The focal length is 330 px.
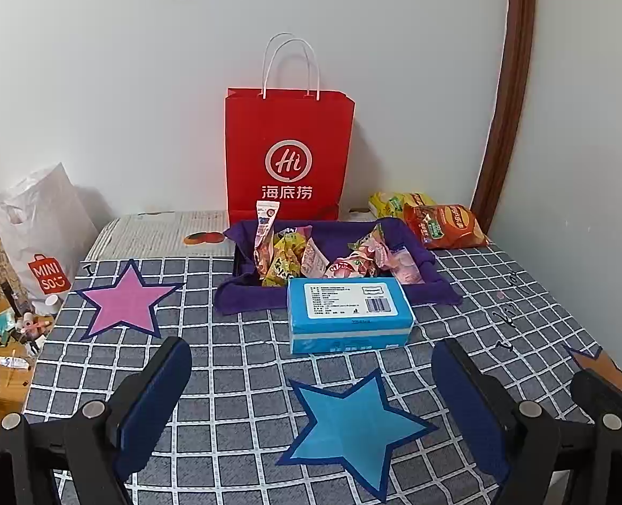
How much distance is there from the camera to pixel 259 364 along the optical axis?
0.381 metres

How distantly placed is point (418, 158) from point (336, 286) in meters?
0.501

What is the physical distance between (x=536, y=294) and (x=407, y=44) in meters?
0.597

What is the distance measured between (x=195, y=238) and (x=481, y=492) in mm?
625

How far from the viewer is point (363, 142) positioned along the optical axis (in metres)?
0.717

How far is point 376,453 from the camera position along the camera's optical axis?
11.23 inches

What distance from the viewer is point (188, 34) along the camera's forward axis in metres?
0.498

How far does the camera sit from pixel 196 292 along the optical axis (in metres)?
0.483

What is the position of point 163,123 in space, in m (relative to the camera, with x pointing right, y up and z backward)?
(-0.304, 0.267, -0.588)

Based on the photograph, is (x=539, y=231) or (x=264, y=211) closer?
(x=264, y=211)

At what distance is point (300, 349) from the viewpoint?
1.300 ft

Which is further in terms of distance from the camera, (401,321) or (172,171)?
(172,171)

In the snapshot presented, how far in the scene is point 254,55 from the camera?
1.822 ft

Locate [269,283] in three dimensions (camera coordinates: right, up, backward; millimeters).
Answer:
(-60, -46, -477)

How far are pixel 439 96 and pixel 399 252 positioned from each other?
0.432 meters

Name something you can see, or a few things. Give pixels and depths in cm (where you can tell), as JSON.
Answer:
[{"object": "blue box", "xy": [348, 316], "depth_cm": 38.9}, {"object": "snacks", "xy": [295, 254]}]

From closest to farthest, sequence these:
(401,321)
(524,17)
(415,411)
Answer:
(415,411), (401,321), (524,17)

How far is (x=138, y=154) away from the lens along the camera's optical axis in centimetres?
60.8
